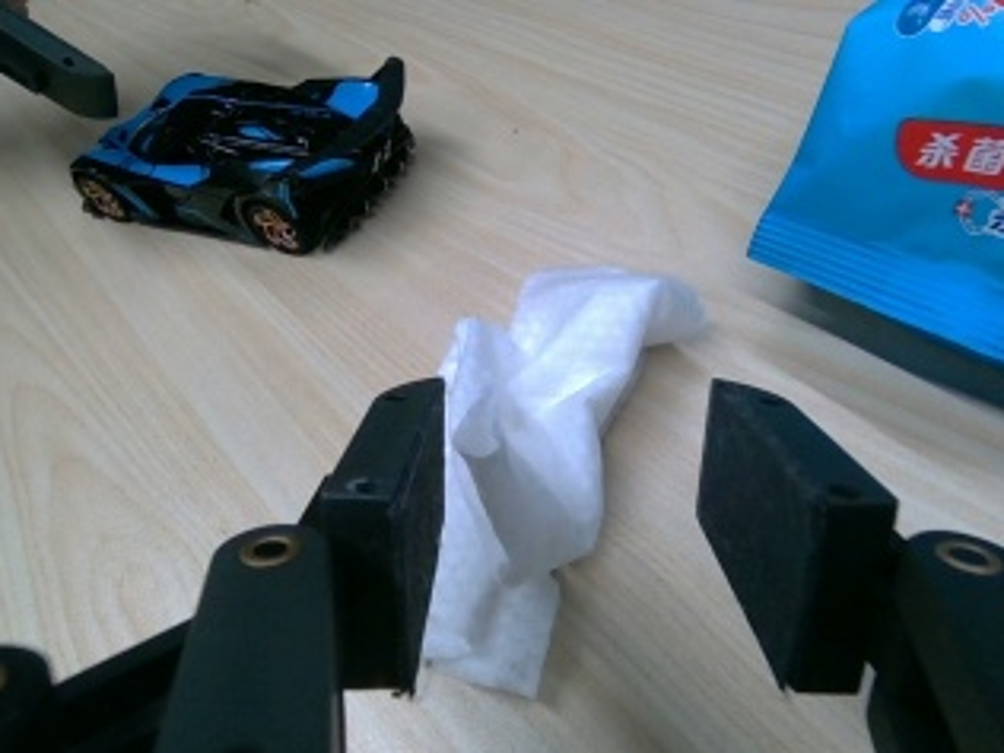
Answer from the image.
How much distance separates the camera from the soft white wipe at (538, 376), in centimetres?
15.5 centimetres
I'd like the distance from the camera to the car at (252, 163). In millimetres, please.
224 millimetres
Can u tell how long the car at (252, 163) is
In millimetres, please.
126 millimetres
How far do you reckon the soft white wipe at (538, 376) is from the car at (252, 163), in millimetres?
133 millimetres
